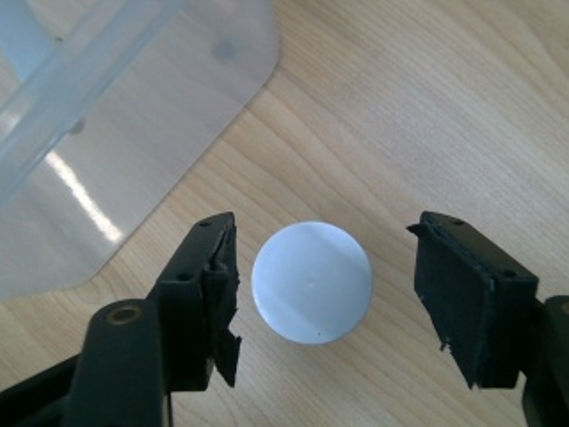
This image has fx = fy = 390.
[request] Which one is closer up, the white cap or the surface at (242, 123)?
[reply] the white cap
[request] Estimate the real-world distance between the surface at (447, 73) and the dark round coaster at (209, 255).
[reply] not visible
